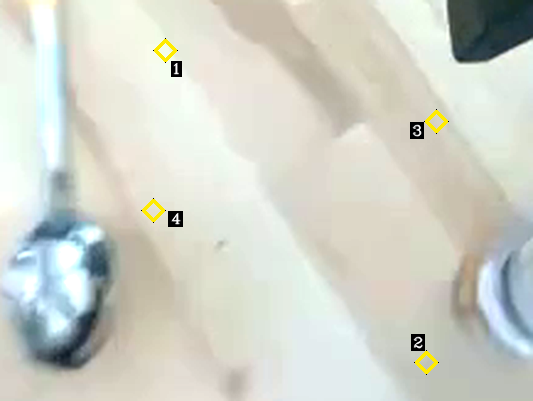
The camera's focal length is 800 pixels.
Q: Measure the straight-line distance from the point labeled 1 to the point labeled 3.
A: 3.9 in
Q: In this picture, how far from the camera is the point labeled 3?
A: 11.4 in
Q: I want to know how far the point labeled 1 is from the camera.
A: 11.2 in
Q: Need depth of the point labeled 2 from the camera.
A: 10.7 in
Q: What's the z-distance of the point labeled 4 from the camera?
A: 10.7 in
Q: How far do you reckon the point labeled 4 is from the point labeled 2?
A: 4.1 in
